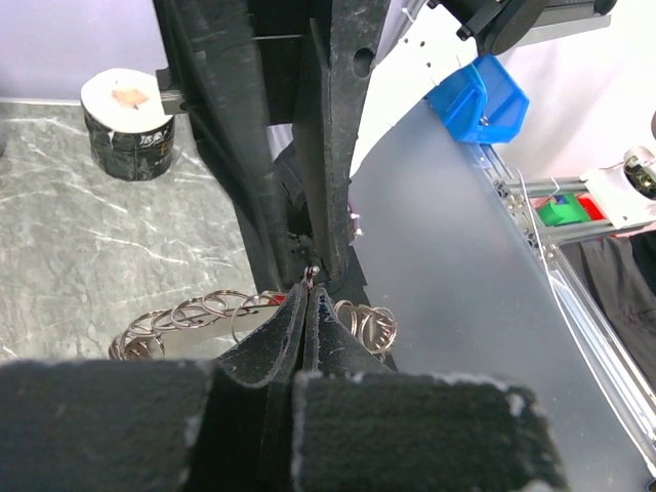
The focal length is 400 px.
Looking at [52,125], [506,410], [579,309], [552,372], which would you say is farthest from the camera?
[579,309]

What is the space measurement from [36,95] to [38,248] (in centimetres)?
25.6

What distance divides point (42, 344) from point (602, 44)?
1.333 meters

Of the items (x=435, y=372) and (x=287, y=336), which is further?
(x=435, y=372)

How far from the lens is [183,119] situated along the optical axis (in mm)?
622

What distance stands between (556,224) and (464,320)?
0.367 metres

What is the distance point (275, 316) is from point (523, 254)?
0.733m

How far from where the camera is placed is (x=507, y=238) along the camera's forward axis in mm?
747

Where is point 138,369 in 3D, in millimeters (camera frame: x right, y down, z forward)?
(-16, 10, 34)

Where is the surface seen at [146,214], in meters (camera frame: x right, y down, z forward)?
(-0.234, -0.044, 0.517)

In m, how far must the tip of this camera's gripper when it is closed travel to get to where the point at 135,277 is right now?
0.390

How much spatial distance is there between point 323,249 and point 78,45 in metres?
0.590

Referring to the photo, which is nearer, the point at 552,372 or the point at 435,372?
the point at 435,372

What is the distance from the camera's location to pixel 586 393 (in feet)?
2.040

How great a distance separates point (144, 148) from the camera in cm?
48.5

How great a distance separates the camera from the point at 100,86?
1.521 feet

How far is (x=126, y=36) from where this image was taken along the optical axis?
560 millimetres

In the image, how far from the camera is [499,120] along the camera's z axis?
863 mm

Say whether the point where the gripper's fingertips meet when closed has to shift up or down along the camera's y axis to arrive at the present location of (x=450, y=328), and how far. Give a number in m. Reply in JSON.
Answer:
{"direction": "down", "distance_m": 0.100}

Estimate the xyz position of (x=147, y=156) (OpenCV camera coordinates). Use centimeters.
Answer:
(-22.5, -11.6, 50.1)

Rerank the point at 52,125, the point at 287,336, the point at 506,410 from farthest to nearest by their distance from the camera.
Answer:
the point at 52,125 → the point at 287,336 → the point at 506,410

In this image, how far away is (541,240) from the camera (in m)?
0.756

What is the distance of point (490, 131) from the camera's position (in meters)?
0.833

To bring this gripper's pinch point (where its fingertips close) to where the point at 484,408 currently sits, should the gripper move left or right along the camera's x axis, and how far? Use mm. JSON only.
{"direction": "right", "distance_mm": 18}

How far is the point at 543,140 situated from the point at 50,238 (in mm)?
1432

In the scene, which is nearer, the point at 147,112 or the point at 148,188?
the point at 147,112

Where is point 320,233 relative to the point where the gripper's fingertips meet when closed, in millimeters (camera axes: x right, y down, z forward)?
(3, -24, 10)
